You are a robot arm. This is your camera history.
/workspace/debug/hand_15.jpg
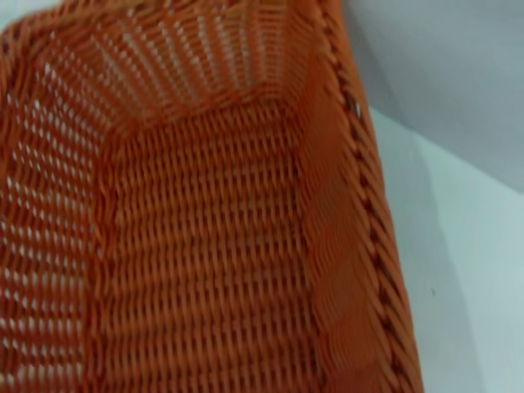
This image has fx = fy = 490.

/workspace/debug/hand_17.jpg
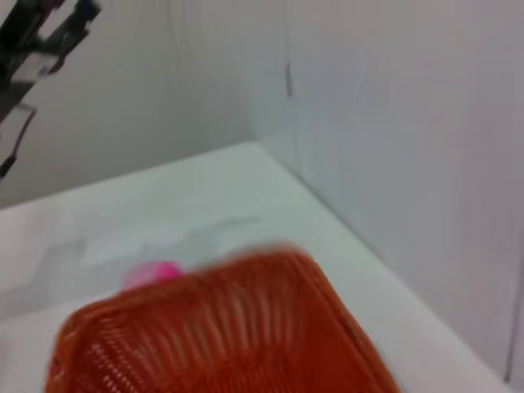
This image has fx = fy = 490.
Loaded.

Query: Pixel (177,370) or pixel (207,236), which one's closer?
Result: pixel (177,370)
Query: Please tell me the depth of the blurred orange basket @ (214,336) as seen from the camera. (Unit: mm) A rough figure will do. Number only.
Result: 472
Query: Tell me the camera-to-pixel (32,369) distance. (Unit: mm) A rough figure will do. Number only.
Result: 522
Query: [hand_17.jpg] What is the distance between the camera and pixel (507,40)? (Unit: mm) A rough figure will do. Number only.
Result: 308
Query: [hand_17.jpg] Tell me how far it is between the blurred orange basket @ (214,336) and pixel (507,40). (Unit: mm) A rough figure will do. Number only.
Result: 344
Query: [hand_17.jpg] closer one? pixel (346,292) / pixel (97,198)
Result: pixel (346,292)
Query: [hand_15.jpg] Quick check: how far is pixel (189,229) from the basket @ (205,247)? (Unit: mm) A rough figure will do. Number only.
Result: 16
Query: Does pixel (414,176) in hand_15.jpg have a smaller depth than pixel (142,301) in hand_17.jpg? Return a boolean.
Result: true
